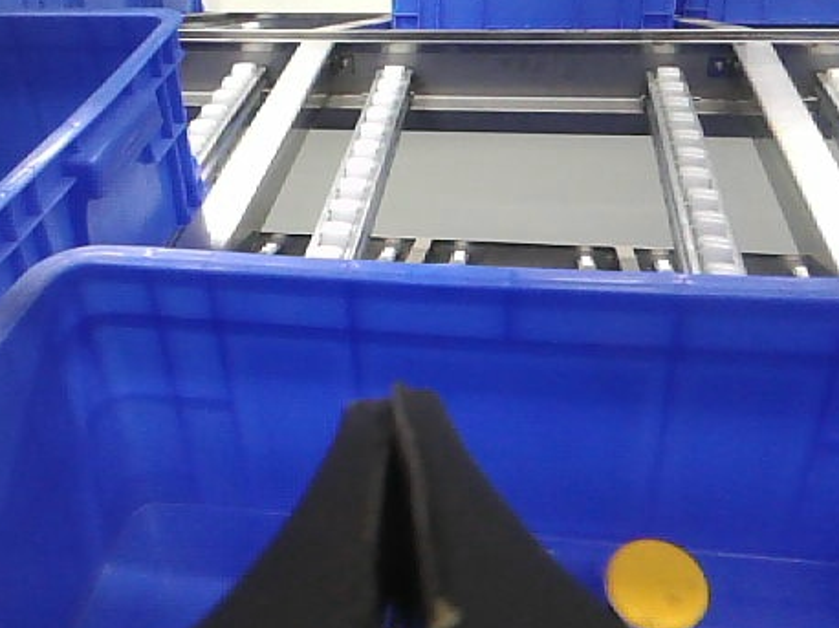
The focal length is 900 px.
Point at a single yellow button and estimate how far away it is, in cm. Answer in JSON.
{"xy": [658, 590], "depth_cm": 35.0}
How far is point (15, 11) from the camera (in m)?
0.719
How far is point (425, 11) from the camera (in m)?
1.415
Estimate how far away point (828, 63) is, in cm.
97.9
